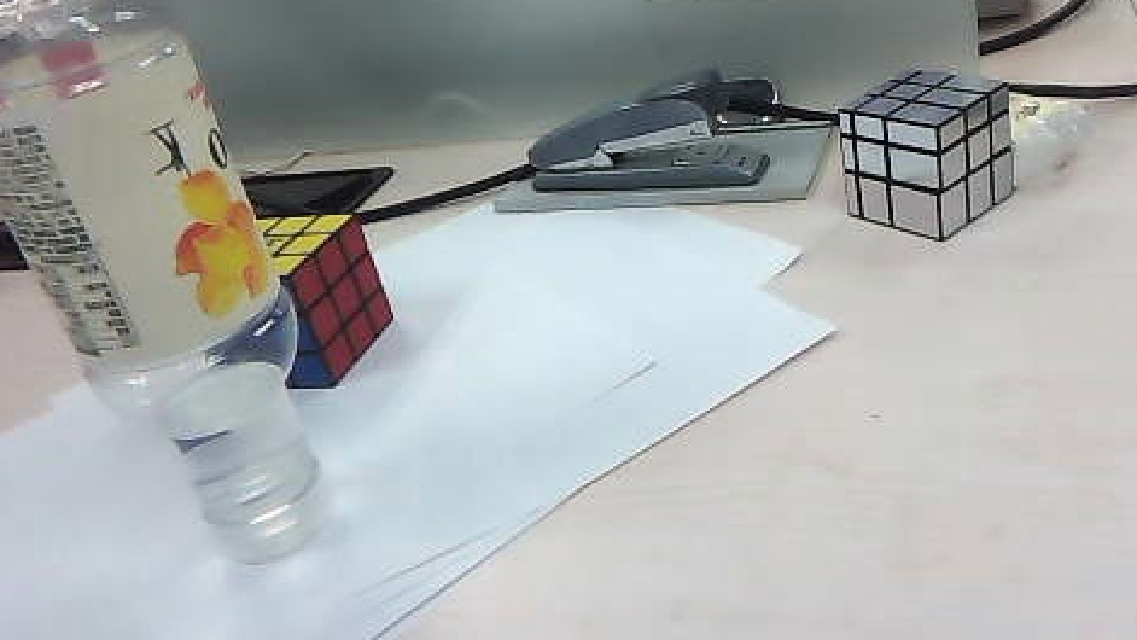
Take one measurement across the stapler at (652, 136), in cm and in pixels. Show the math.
True size ≈ 5.4 cm
Edge pixels: (651, 87), (654, 186)
Size in pixels = √((654 − 651)² + (186 − 87)²) = 99 px
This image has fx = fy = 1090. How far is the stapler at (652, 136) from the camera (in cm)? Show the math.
Depth = focal length × true size ÷ size in pixels = 1090 × 5.4 ÷ 99 = 59.5 cm
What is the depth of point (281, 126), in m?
0.769
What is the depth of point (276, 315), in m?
0.361
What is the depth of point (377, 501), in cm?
40.4
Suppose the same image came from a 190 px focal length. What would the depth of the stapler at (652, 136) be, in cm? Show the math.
Depth = focal length × true size ÷ size in pixels = 190 × 5.4 ÷ 99 = 10.4 cm
